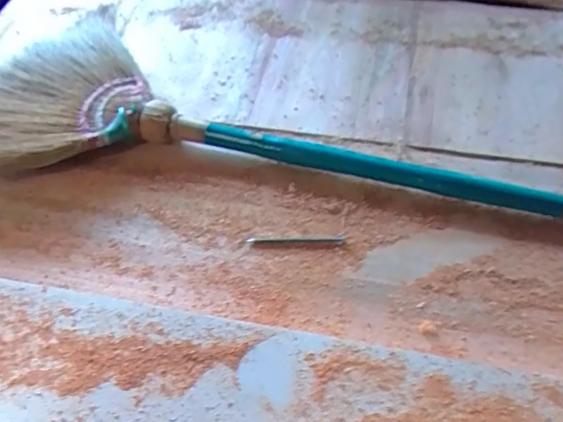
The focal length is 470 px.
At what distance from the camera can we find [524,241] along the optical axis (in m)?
0.482

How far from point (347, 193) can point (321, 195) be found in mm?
30

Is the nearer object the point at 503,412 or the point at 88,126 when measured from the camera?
the point at 503,412

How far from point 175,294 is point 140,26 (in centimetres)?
45.3

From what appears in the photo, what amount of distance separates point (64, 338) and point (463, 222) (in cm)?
40.6

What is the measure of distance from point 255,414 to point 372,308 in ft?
0.482

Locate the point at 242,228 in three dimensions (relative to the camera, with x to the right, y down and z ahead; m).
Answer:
(-0.041, 0.019, 0.501)

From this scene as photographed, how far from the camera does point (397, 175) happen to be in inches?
20.51

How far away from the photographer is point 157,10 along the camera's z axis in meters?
0.721

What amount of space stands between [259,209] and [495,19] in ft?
1.508

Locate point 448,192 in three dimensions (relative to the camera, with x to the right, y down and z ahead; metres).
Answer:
(0.180, -0.019, 0.515)

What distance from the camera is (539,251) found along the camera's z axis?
0.475 m

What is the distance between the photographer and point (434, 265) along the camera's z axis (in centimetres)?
47.0

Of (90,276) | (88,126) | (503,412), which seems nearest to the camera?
(503,412)

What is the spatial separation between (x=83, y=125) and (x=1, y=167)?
9.7 centimetres

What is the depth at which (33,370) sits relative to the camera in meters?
0.397

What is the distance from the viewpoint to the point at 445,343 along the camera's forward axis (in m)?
0.420

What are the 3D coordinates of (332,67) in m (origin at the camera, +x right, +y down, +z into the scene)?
(0.068, -0.190, 0.640)

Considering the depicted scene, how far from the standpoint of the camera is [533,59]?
63.9cm

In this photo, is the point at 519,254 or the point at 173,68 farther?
the point at 173,68

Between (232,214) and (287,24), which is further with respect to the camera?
(287,24)

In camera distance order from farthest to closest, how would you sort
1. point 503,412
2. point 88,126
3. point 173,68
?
point 173,68, point 88,126, point 503,412

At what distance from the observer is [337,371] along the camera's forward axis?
390mm
